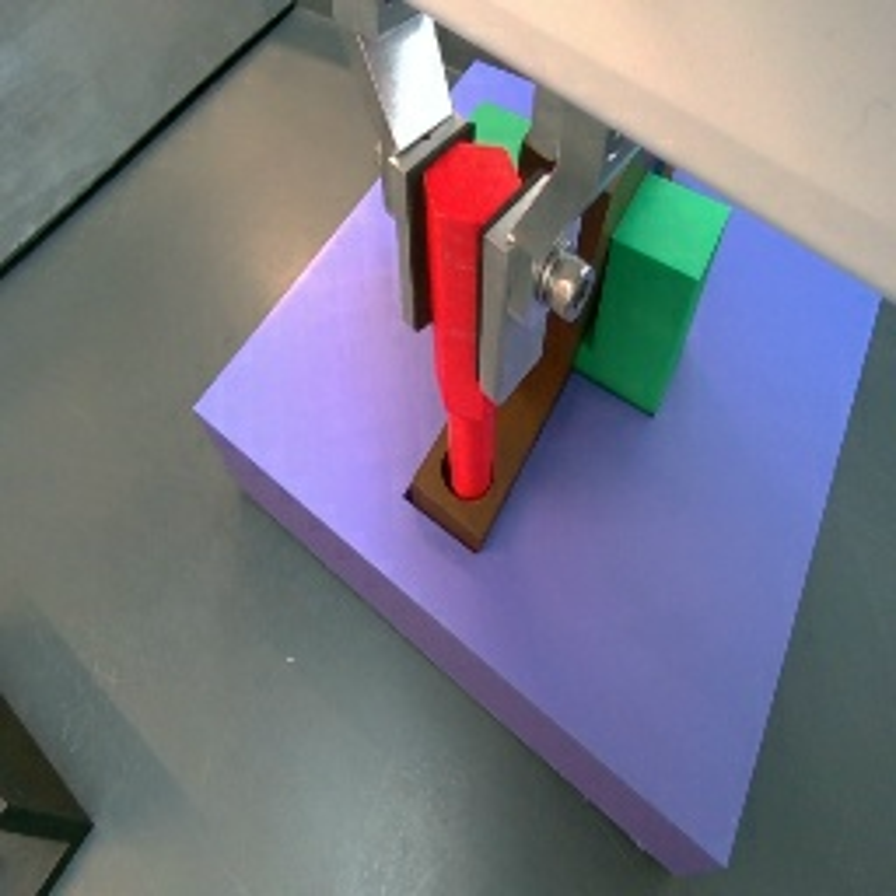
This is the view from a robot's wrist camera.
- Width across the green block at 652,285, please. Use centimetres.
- ~3.0 cm
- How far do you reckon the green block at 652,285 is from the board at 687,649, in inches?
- ~3.6 in
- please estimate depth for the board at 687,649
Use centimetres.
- ~17.9 cm
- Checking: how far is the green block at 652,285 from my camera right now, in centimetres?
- ~18.2 cm
